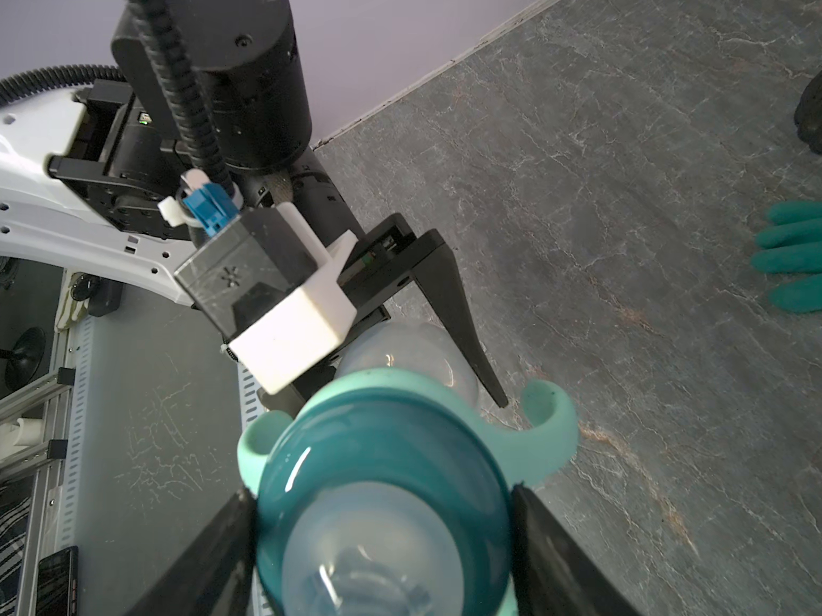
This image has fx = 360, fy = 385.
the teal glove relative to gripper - right 35 centimetres, up 0 centimetres and forward 22 centimetres
